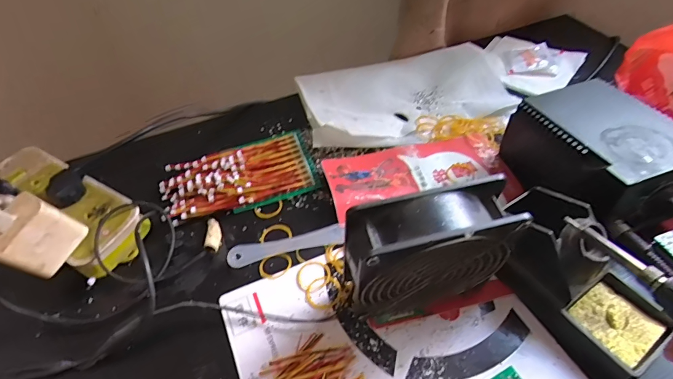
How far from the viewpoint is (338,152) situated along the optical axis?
0.484m

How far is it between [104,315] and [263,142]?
245mm

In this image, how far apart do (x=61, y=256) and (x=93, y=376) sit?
0.110m

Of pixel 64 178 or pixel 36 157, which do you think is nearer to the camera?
pixel 64 178

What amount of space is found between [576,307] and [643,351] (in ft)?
0.165

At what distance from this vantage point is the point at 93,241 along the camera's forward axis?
1.198 feet

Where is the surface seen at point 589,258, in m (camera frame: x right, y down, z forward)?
(0.193, 0.052, 0.300)

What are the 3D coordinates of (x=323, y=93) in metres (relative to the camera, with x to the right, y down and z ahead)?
(-0.018, -0.130, 0.536)

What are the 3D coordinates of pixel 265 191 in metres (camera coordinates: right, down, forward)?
(-0.079, 0.002, 0.437)

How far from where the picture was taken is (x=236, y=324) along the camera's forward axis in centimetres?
34.3

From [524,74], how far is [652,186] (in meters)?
0.278

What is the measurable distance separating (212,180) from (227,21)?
0.674m

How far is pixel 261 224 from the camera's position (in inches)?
16.39

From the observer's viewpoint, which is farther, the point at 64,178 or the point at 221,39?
the point at 221,39

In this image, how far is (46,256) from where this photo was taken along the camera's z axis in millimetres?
340

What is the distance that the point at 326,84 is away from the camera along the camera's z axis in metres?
0.540

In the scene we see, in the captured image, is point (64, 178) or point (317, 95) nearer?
point (64, 178)

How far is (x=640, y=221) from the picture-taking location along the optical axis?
386 mm

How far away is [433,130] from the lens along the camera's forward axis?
0.496 m

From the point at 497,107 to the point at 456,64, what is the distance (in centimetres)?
10.7

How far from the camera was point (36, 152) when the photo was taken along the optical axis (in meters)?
0.440

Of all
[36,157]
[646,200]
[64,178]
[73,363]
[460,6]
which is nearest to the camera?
[73,363]

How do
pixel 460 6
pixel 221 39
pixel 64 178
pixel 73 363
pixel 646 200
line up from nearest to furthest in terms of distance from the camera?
pixel 73 363 < pixel 646 200 < pixel 64 178 < pixel 460 6 < pixel 221 39
